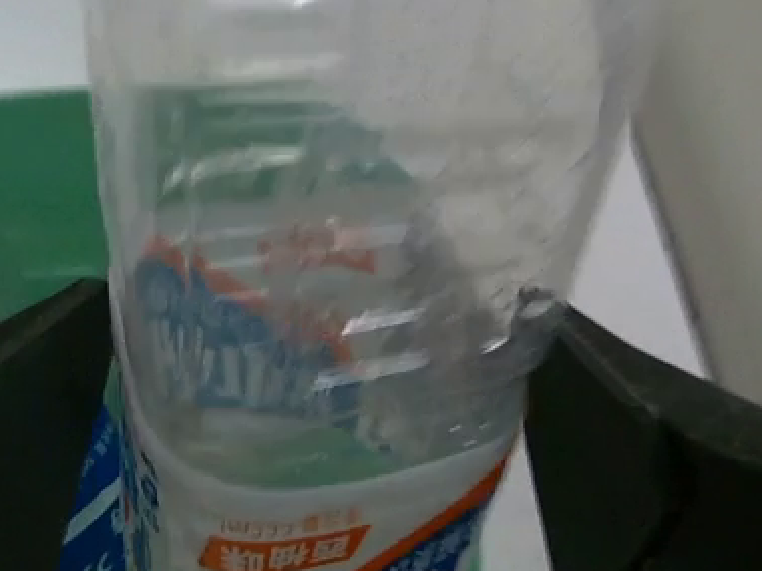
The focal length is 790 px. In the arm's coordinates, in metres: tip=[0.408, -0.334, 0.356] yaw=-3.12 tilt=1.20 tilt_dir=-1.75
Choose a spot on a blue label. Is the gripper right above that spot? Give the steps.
Blue label: pixel (93, 565)
Going straight down, the gripper lands at: (44, 380)
Gap right in the image ~ 0.007 m
Gap up in the image ~ -0.079 m
Image right, in the arm's axes = (cos(yaw), sin(yaw)) = (cos(-3.12), sin(-3.12)) = (-1.000, -0.022)
Image up, in the arm's axes = (-sin(yaw), cos(yaw)) = (0.022, -1.000)
Move = gap right * image right + gap up * image up = 0.007 * (-1.000, -0.022) + (-0.079) * (0.022, -1.000) = (-0.009, 0.079) m
Target = tip + move = (0.408, -0.334) + (-0.009, 0.079) = (0.399, -0.255) m
Distance to move = sqrt((-0.009)**2 + 0.079**2) = 0.080 m
Lined up (within 0.02 m)? 0.080 >= 0.02, so no
